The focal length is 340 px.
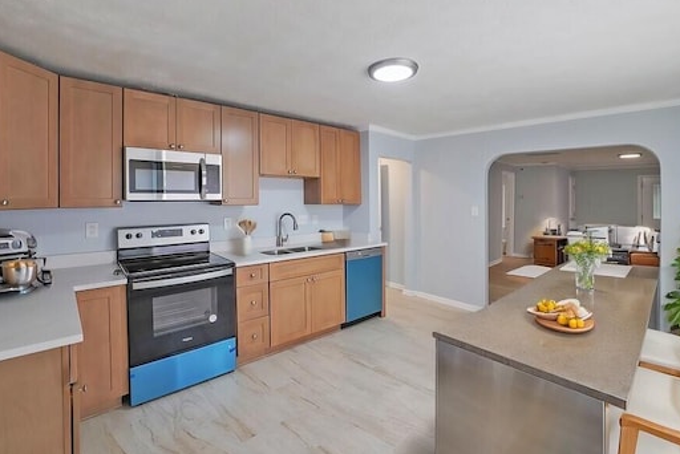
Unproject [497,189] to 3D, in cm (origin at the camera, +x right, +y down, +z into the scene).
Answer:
(339, -85, 774)

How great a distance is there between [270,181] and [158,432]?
242 cm

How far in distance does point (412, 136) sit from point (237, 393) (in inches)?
151

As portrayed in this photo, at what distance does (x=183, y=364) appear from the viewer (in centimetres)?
247

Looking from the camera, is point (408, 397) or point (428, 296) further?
point (428, 296)

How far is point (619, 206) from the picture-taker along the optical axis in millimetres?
8572

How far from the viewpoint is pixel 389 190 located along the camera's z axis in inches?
221

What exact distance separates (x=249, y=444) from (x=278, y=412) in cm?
33

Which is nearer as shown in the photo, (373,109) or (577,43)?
(577,43)

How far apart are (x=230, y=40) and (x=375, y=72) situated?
3.17 feet

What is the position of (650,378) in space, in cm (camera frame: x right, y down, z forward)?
(143, 70, 176)

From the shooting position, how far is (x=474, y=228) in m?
4.49

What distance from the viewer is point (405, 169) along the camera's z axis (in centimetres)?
516

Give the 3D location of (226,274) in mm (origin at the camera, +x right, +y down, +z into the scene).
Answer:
(-931, 376, 2679)

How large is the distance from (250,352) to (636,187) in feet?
31.0

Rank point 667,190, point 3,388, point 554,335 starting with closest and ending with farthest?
point 3,388
point 554,335
point 667,190

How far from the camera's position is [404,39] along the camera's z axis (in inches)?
73.3

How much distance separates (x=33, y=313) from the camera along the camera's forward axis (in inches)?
56.1

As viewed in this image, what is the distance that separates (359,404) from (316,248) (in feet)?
5.36

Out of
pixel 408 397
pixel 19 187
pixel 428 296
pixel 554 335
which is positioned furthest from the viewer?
pixel 428 296

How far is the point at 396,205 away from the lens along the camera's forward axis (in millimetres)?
5510

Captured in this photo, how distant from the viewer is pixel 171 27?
163 centimetres

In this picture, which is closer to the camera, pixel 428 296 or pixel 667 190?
pixel 667 190
